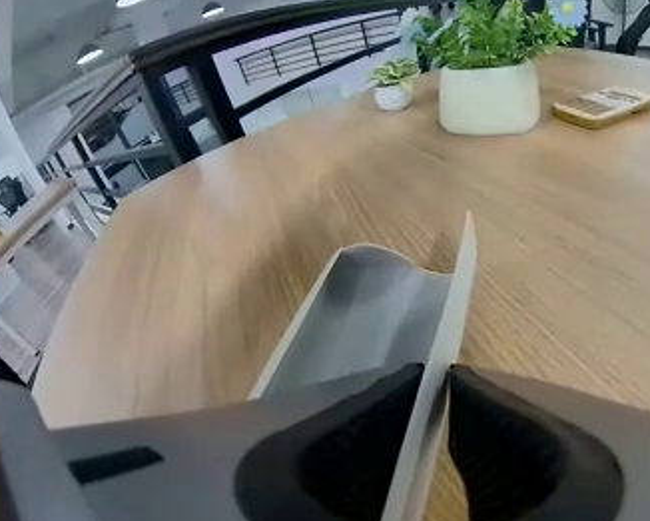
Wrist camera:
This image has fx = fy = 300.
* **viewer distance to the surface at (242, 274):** 270 millimeters
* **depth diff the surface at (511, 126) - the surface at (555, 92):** -57 millimeters
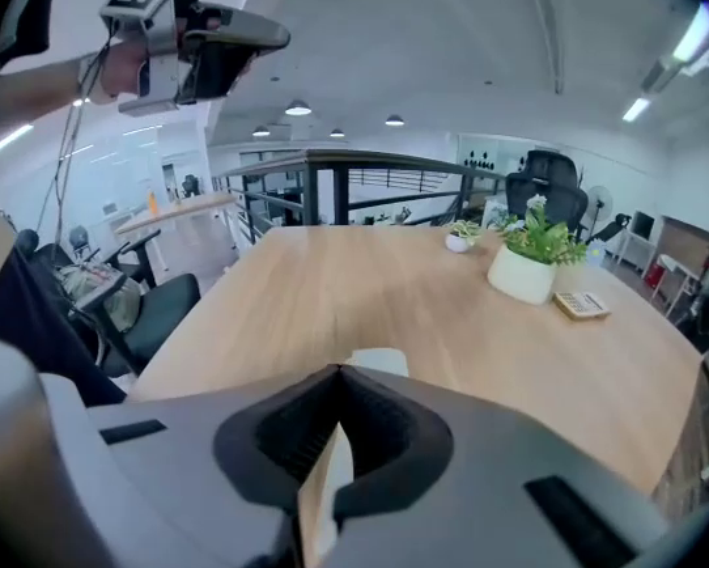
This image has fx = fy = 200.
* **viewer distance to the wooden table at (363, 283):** 363 millimeters
